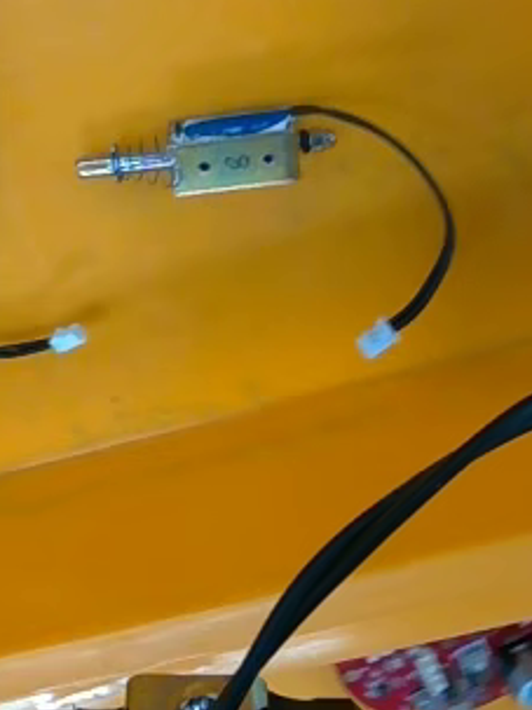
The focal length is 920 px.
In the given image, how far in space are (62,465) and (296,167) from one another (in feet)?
0.394

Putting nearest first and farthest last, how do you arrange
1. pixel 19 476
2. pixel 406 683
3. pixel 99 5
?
1. pixel 99 5
2. pixel 19 476
3. pixel 406 683

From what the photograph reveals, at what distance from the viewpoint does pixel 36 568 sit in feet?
0.815

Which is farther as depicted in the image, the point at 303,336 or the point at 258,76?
the point at 303,336

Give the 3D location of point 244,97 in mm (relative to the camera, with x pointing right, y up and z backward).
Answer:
(-5, 62, -220)

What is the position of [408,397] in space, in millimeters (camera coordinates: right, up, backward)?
(40, -12, -266)

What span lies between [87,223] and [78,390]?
53 millimetres

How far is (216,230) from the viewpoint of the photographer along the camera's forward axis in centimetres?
24.0

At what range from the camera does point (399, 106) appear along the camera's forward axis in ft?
0.740

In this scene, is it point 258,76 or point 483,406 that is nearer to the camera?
point 258,76

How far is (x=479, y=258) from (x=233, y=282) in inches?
2.62

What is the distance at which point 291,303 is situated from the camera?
0.254 meters

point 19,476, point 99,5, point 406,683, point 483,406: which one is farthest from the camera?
point 406,683

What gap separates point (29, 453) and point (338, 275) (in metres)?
0.107

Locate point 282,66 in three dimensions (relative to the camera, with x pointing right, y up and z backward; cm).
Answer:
(0.4, 6.9, -21.7)

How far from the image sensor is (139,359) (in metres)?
0.260

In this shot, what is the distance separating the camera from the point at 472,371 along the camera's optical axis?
0.267 metres

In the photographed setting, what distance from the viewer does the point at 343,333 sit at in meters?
0.261

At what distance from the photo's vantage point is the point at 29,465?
0.278 m

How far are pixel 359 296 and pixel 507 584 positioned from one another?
0.270ft

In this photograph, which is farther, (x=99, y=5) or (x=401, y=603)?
(x=401, y=603)

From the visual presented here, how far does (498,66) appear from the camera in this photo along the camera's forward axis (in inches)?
8.74

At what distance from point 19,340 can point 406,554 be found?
117mm
